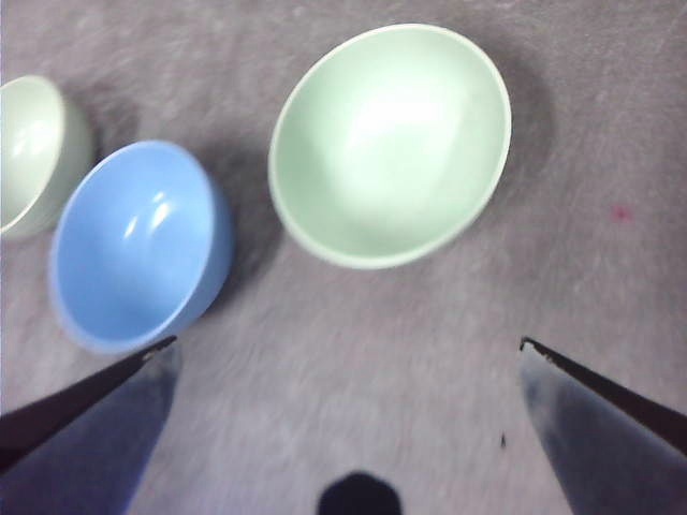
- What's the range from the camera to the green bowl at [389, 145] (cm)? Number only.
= 31.7
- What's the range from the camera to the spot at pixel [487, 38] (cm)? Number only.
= 31.1
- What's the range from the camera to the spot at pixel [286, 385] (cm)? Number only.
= 31.2
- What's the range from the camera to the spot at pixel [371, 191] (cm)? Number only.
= 31.4
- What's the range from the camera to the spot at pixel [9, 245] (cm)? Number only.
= 45.1
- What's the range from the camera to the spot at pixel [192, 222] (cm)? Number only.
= 36.6
